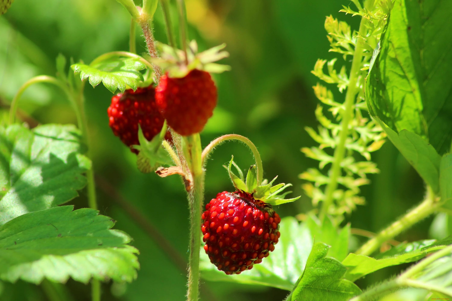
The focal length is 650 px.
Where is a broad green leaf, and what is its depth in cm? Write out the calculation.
Position in the image: (274, 263)
Endpoints: (206, 280), (312, 244)
Apparent size = √((312 - 206)² + (280 - 244)²) = 112 px
Actual size ≈ 2.4 cm
Depth = focal length · actual size / apparent size = 650 · 2.4 / 112 = 13.9 cm
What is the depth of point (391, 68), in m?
0.121
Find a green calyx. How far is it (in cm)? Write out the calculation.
Position in the image: (191, 61)
Endpoints: (152, 59), (227, 57)
Apparent size = √((227 - 152)² + (59 - 57)²) = 75 px
Actual size ≈ 1.1 cm
Depth = focal length · actual size / apparent size = 650 · 1.1 / 75 = 9.5 cm
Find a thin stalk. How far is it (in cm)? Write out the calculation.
Position in the image: (345, 119)
Endpoints: (322, 219), (365, 19)
Apparent size = √((365 - 322)² + (219 - 19)²) = 205 px
Actual size ≈ 4.3 cm
Depth = focal length · actual size / apparent size = 650 · 4.3 / 205 = 13.6 cm
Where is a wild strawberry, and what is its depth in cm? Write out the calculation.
Position in the image: (242, 223)
Endpoints: (222, 270), (255, 167)
Apparent size = √((255 - 222)² + (270 - 167)²) = 108 px
Actual size ≈ 1.9 cm
Depth = focal length · actual size / apparent size = 650 · 1.9 / 108 = 11.4 cm
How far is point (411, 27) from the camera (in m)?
0.119
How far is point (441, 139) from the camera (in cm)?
12.9
